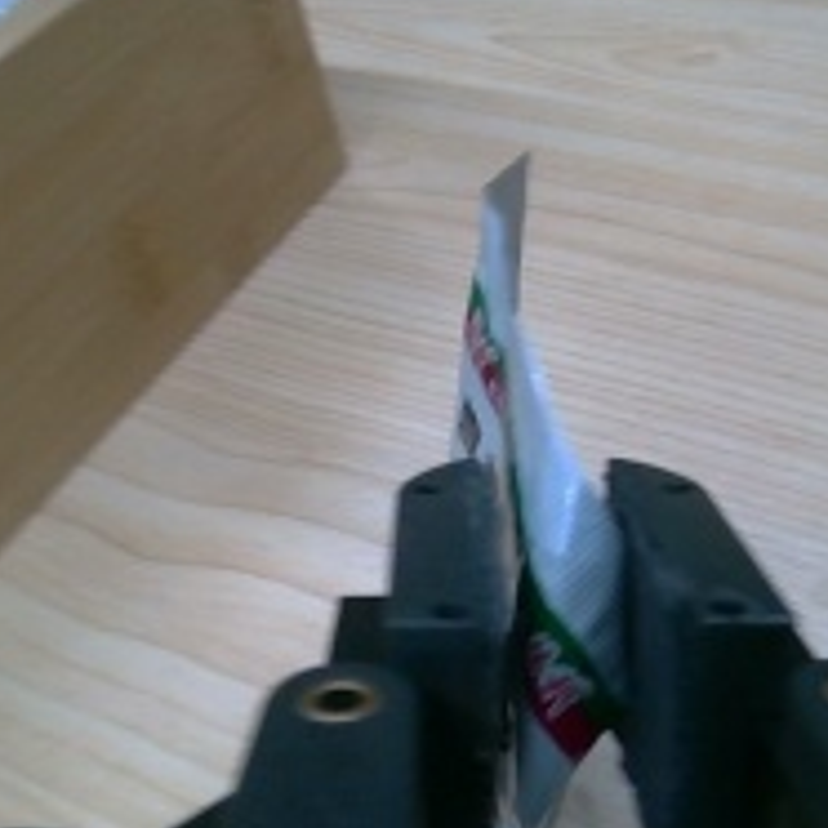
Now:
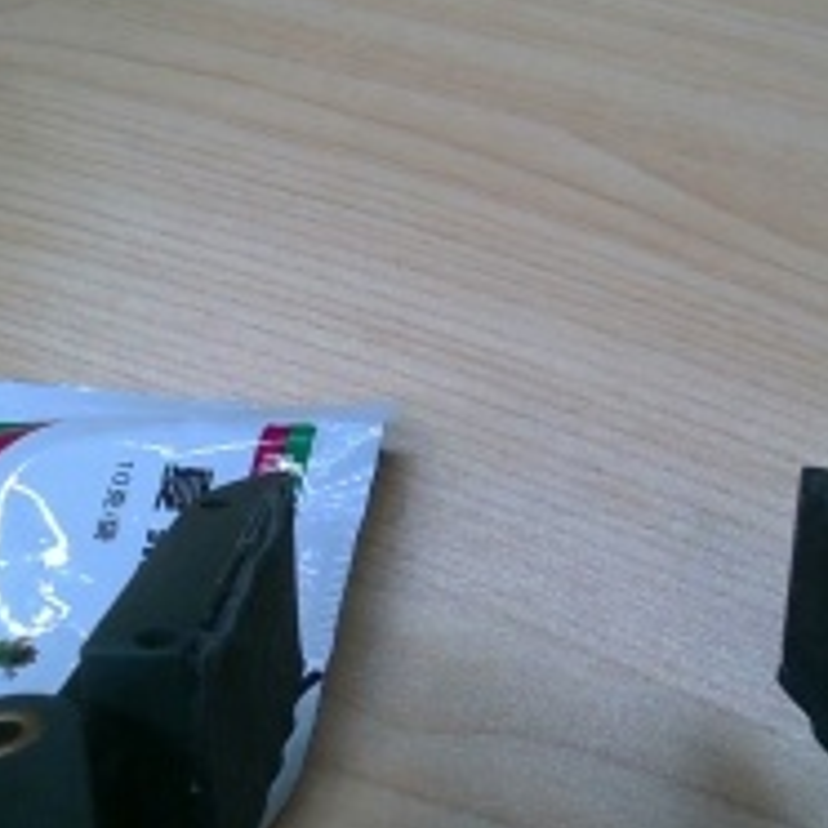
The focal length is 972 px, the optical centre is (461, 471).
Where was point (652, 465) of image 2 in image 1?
out of view
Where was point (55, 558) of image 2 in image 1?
hidden
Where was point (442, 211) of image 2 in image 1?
[820, 332]
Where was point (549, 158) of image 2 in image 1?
out of view
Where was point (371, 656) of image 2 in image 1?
out of view
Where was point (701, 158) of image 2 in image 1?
out of view
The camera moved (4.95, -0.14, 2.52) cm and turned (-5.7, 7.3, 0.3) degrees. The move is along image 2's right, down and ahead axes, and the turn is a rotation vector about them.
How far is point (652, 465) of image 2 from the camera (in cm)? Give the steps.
Match in image 1: out of view, so can't triangulate
Depth ≈ 14.1 cm
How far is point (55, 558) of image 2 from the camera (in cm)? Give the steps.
Match in image 1: hidden, so can't triangulate
Depth ≈ 12.6 cm
